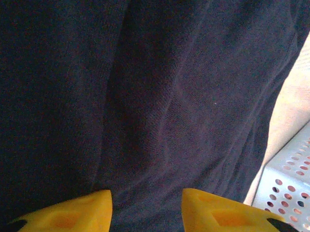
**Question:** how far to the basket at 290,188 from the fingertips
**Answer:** approx 259 millimeters

